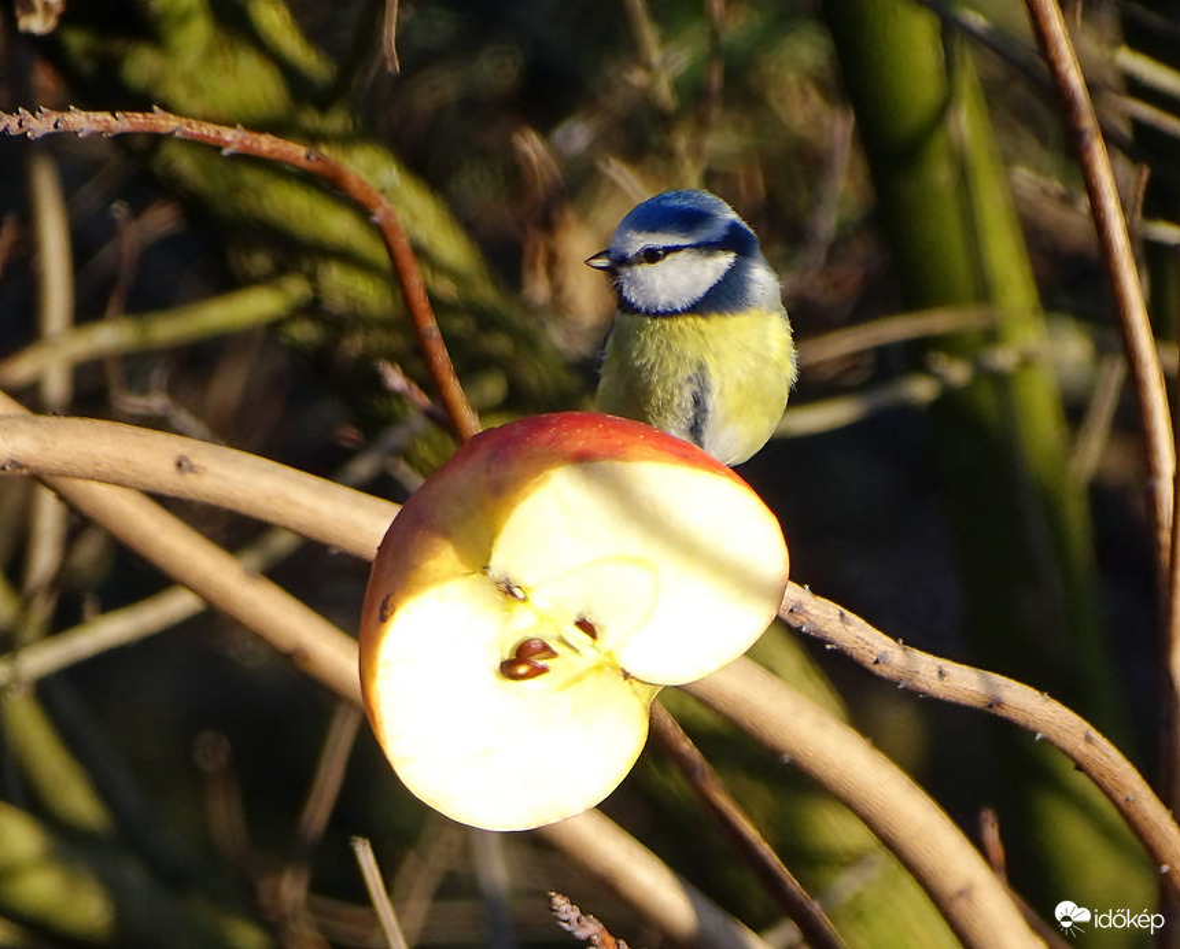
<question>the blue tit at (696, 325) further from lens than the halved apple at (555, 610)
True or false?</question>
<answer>true</answer>
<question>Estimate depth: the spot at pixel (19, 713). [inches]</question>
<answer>19.0 in or so.</answer>
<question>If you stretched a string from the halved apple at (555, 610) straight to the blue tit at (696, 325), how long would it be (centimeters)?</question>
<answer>16.3 cm</answer>
